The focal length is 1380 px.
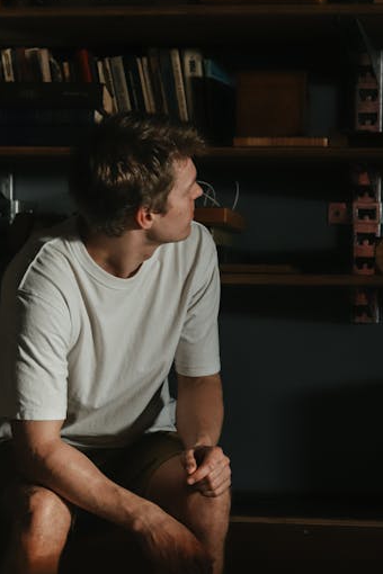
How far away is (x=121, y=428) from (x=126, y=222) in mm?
444

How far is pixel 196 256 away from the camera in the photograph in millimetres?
2787

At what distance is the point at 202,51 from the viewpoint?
3.42 metres

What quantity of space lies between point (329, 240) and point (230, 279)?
35 centimetres

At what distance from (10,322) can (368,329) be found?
44.5 inches

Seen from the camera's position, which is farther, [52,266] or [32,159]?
[32,159]

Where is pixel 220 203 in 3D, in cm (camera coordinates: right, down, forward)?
(7, -21, 342)

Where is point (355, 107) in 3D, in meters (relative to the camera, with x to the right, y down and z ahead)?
(0.39, -0.43, 3.32)

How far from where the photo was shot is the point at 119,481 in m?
2.75

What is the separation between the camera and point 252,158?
3.18m

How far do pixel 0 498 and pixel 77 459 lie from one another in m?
0.23

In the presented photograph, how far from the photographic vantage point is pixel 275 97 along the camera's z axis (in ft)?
10.5

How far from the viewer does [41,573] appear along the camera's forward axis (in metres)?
2.41

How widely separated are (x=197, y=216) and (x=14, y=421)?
32.5 inches

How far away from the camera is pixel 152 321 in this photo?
2722mm

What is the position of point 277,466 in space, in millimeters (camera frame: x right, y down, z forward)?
(212, 443, 3390)

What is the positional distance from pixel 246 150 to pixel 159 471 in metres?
0.83

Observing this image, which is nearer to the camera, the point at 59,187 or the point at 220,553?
the point at 220,553

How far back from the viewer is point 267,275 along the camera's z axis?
315 centimetres

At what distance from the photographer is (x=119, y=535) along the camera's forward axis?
2.84 meters
